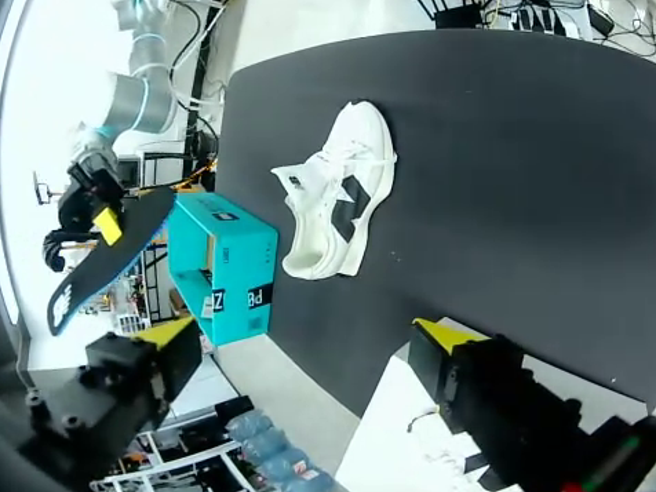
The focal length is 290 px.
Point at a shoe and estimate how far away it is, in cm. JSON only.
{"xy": [336, 190], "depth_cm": 40.2}
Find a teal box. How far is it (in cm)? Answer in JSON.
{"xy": [222, 248], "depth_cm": 57.2}
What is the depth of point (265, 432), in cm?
216.7
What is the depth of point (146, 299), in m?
2.777
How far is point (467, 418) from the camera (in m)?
0.053
